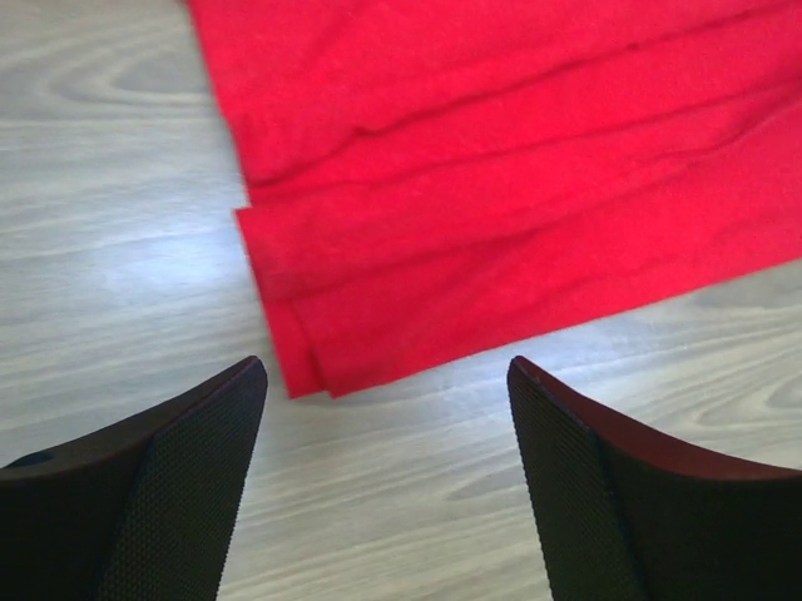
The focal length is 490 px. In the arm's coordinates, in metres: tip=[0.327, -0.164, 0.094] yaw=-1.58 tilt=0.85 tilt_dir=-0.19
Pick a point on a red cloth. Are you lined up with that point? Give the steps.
Red cloth: at (478, 174)
Spot straight below the gripper: (358, 341)
Error right in the picture ≈ 0.054 m
Error up in the picture ≈ 0.075 m
Picture right, in the arm's axes = (cos(yaw), sin(yaw)) = (cos(-1.58), sin(-1.58)) = (-0.009, -1.000)
Picture up, in the arm's axes = (-sin(yaw), cos(yaw)) = (1.000, -0.009)
Move = error right × picture right + error up × picture up = 0.054 × (-0.009, -1.000) + 0.075 × (1.000, -0.009) = (0.075, -0.055) m
Goal = tip + move = (0.327, -0.164) + (0.075, -0.055) = (0.402, -0.219) m
Distance to move = √(0.075² + (-0.055)²) = 0.093 m
Lined up (within 0.02 m)? 0.093 ≥ 0.02, so no
